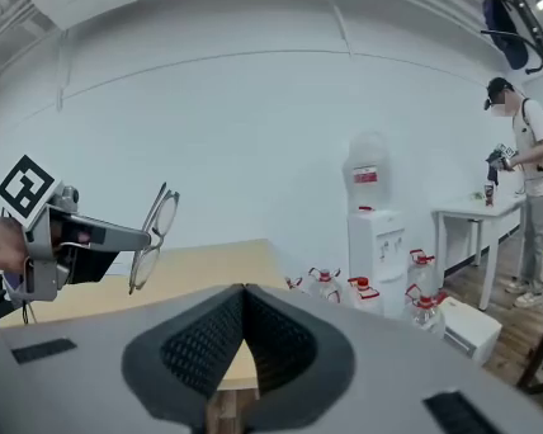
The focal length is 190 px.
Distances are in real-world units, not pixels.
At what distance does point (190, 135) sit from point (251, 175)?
517 millimetres

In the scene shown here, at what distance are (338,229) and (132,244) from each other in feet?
4.46

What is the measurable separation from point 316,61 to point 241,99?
0.71 metres

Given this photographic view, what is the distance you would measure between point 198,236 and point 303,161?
897 millimetres

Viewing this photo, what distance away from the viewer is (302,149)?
129.4 cm

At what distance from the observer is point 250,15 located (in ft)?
3.64

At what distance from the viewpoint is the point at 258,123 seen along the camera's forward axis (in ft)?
4.04

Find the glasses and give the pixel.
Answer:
(154,229)

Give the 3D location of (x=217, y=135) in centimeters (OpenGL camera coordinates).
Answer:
(-36.5, 55.9, -120.1)

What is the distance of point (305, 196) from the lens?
1.33 m

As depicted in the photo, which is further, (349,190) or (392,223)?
(349,190)

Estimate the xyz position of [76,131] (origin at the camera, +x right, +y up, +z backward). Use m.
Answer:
(-1.597, 0.664, -1.014)

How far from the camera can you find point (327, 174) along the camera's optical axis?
1339 mm

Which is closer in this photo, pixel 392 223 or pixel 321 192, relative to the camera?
pixel 392 223

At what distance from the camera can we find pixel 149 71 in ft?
3.47

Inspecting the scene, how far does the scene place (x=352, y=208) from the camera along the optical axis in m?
1.35

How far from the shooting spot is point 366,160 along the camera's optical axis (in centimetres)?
113.6

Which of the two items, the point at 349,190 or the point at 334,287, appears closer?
the point at 334,287
